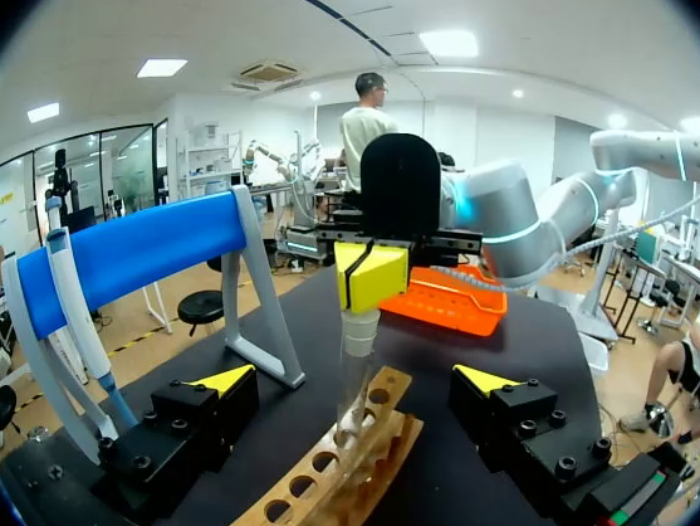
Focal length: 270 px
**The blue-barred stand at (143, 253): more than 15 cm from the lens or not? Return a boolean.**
True

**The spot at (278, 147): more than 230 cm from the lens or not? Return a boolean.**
True

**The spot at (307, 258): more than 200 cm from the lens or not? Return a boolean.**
True

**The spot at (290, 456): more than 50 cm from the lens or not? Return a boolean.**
False

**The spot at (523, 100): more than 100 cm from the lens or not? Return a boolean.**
True

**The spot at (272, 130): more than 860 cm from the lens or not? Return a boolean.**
False

